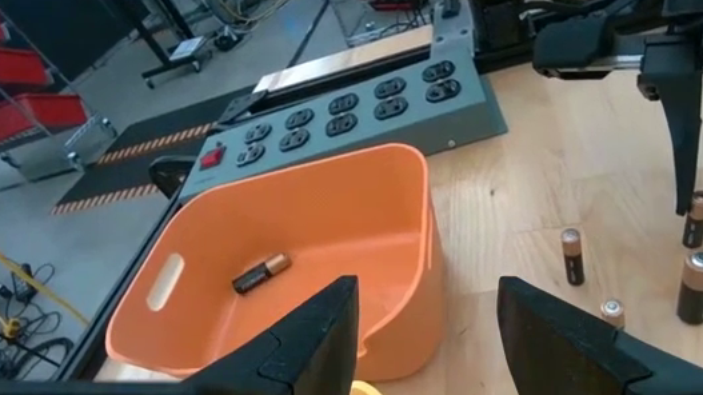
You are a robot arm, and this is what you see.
Query: Would the hand remain short of the orange bin near <338, 212> following a 30 cm forward move along its axis? Reply YES or NO.
Result: NO.
Query: Determine the axial distance between the fingertips and the dark battery near <276, 263>. A rough figure will do.
Result: 22 cm.
Query: If you want to line up with the orange bin near <338, 212>, is it a left or a right move?
Result: Left.
